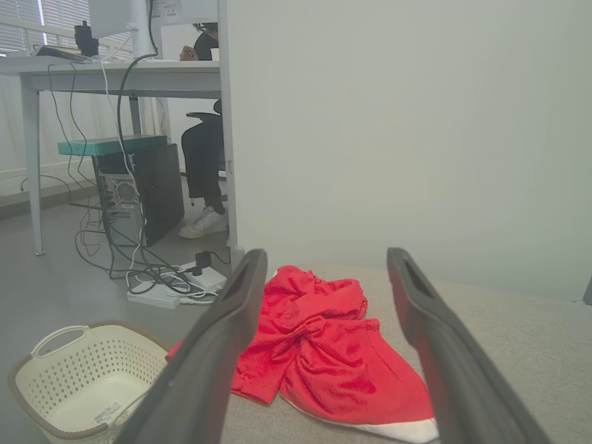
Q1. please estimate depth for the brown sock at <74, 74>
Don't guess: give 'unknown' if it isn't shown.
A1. unknown

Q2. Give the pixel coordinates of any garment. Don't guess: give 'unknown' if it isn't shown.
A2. <319, 345>

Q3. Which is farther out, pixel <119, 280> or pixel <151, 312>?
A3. Pixel <119, 280>.

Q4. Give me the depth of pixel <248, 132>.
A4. 0.865 meters.

